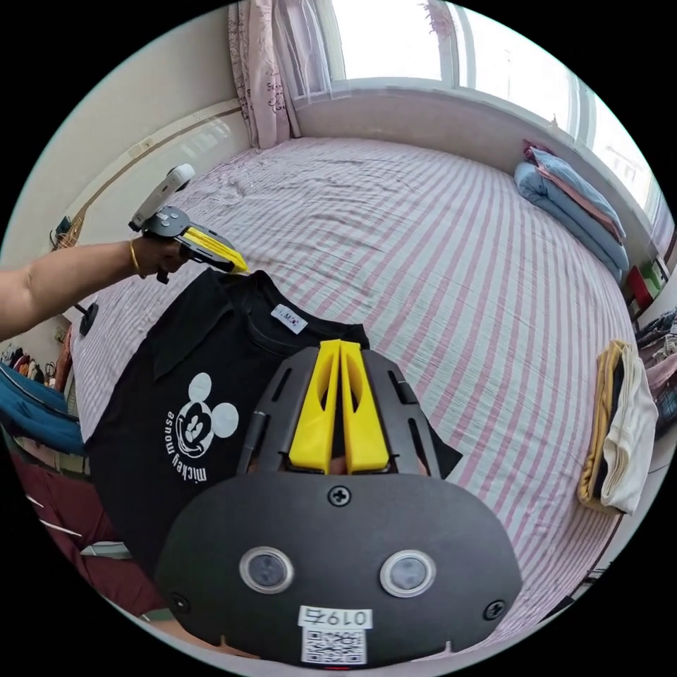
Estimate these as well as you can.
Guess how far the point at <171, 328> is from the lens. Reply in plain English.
The point at <171, 328> has a depth from the camera of 38.7 centimeters.

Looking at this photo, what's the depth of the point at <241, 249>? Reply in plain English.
The distance from the camera to the point at <241, 249> is 49.0 centimeters.

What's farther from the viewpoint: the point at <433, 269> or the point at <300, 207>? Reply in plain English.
Looking at the point at <433, 269> and the point at <300, 207>, the one further back is the point at <300, 207>.

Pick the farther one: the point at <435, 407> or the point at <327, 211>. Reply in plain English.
Of the two, the point at <435, 407> and the point at <327, 211>, the farther is the point at <327, 211>.

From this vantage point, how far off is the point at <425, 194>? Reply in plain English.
The depth of the point at <425, 194> is 50.3 centimeters.

